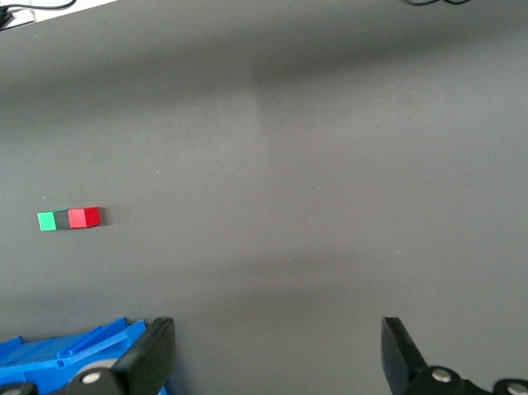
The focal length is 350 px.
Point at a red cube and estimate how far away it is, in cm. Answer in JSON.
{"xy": [82, 217], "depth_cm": 67.0}
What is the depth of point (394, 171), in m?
0.58
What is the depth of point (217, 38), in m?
0.59
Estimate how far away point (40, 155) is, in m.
0.69
